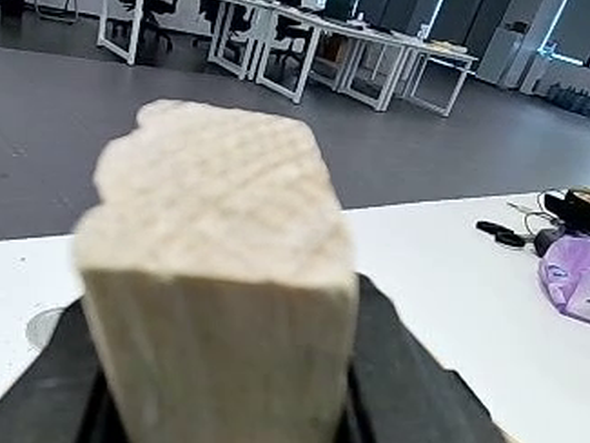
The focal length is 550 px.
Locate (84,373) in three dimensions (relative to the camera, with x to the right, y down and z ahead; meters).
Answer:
(-0.025, 0.018, 0.062)

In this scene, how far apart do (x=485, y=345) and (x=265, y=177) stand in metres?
0.536

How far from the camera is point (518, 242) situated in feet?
2.827

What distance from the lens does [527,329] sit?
614 millimetres

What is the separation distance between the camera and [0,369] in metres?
0.324

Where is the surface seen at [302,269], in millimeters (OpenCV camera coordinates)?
(1, 5, 56)

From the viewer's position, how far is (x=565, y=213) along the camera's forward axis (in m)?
0.918

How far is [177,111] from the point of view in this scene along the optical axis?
8.1 centimetres

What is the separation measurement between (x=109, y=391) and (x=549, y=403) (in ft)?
1.690

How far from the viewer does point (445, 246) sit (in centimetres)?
77.6

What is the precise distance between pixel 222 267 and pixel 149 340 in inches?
0.44

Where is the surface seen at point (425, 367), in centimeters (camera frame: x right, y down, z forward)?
(1.5, 1.7, 6.5)

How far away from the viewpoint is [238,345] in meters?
0.057

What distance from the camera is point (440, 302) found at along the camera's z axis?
611mm

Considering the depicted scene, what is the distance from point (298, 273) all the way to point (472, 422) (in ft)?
0.083

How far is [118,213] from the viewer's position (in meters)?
0.059
